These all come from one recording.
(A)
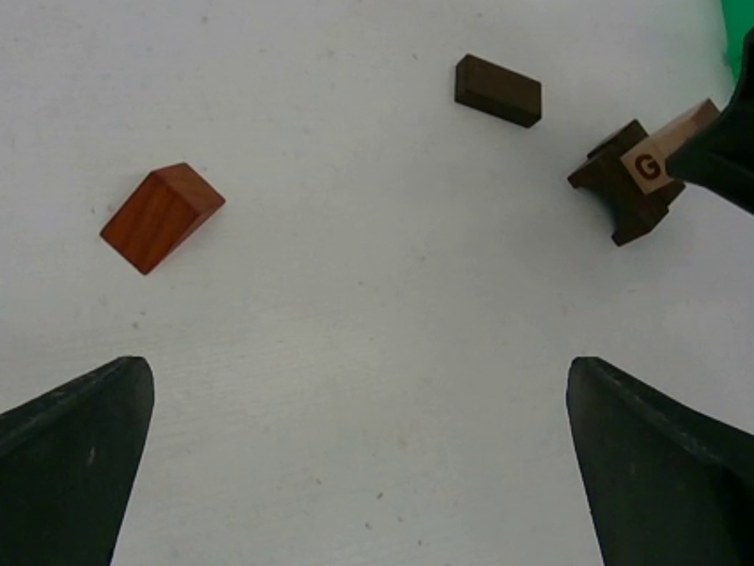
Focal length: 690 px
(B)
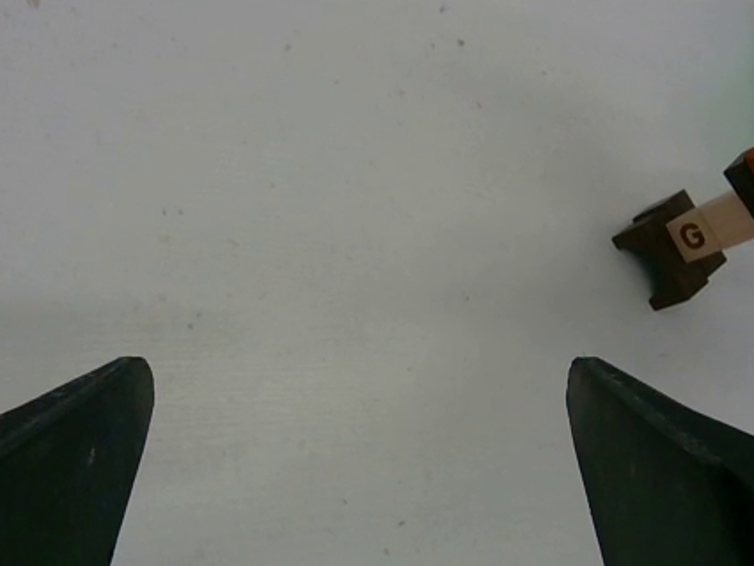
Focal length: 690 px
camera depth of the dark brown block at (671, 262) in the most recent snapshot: 46.7 centimeters
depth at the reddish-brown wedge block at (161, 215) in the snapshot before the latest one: 33.0 centimeters
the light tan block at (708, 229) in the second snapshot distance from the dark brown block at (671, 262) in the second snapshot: 3.2 centimeters
